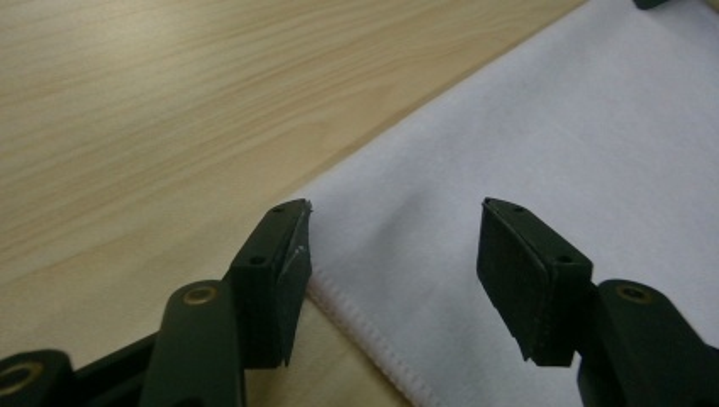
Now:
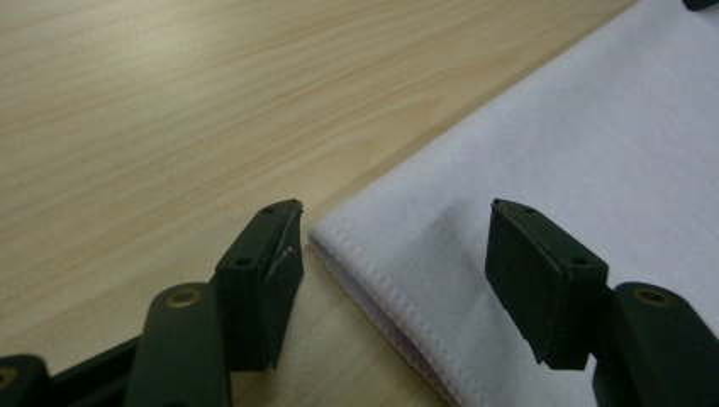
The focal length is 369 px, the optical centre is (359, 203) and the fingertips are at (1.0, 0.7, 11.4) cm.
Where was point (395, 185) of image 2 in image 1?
[341, 180]
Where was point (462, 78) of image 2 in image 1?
[417, 66]
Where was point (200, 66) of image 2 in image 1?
[164, 52]
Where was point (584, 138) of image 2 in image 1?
[528, 130]
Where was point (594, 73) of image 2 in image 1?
[540, 69]
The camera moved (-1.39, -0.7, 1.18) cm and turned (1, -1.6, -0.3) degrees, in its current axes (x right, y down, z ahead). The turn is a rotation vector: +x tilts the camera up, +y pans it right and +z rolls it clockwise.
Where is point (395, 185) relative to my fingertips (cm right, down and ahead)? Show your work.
In image 1: (341, 180)
Lens distortion: small
With the camera's turn undone = (341, 180) rotated by (-1, 1.6, 0.3) degrees = (351, 186)
Parallax in x = 351 − 395 = -44 px
Pixels from centre = 351 − 359 = -8 px
Depth = (focal length × move right − pixels from centre × move ahead) / parallax = (369 × (-1.39) − (-8) × 1.18) / (-44) = (-512.91 − (-9.44)) / (-44) = -503.47 / (-44) = 11.4 cm
Right of the camera = (x − centre x) × depth / focal length = (395 − 359) × 11.4 / 369 = 1.1 cm
Down from the camera = (y − centre y) × depth / focal length = (185 − 203) × 11.4 / 369 = -0.6 cm
From the fingertips = (right, down, depth) − fingertips = (1.1, -0.6, 11.4) − (1.0, 0.7, 11.4) = (0.1, -1.3, 0.0) cm
Is that point where the fingertips would close? maybe
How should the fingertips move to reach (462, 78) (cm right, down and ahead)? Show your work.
In image 1: (417, 66)
Lens distortion: small
With the camera's turn undone = (417, 66) rotated by (-1, 1.6, 0.3) degrees = (428, 73)
Parallax in x = 428 − 462 = -34 px
Pixels from centre = 428 − 359 = 69 px
Depth = (focal length × move right − pixels from centre × move ahead) / parallax = (369 × (-1.39) − 69 × 1.18) / (-34) = (-512.91 − 81.42) / (-34) = -594.33 / (-34) = 17.5 cm
Right of the camera = (x − centre x) × depth / focal length = (462 − 359) × 17.5 / 369 = 4.9 cm
Down from the camera = (y − centre y) × depth / focal length = (78 − 203) × 17.5 / 369 = -5.9 cm
From the fingertips = (right, down, depth) − fingertips = (4.9, -5.9, 17.5) − (1.0, 0.7, 11.4) = (3.9, -6.6, 6.1) cm
Is that point where the fingertips would close? no
